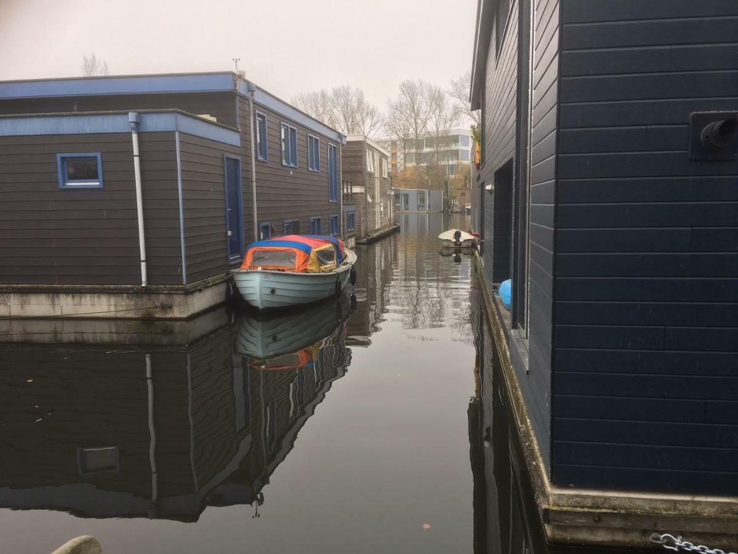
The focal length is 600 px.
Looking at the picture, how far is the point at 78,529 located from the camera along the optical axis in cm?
468

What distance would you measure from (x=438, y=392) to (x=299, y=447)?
234 cm

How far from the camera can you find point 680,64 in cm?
379

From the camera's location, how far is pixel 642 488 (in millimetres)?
4004

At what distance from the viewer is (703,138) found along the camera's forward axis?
374 centimetres

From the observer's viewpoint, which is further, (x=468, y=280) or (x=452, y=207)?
(x=452, y=207)

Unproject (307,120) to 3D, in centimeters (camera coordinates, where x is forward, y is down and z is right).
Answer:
(2138, -551, -216)

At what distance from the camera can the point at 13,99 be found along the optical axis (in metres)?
16.3

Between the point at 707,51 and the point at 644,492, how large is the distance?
9.33 feet

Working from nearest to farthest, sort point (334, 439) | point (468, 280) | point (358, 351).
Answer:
point (334, 439) < point (358, 351) < point (468, 280)

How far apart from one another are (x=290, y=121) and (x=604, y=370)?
17083mm

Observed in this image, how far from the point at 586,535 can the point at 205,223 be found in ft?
35.8

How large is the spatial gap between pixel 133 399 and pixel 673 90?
677cm

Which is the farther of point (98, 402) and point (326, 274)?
point (326, 274)

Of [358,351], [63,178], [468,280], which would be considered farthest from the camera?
[468,280]

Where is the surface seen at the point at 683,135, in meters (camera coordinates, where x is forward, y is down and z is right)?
(3.82, -0.89, 1.99)

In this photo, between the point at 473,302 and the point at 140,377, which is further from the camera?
the point at 473,302

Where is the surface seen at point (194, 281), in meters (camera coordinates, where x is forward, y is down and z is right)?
(12.55, 0.08, -3.63)

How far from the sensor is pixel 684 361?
3920mm

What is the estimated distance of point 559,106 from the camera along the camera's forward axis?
156 inches

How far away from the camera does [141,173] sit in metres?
12.1

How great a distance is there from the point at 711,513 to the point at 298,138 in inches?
726

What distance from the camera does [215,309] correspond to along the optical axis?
13359 mm
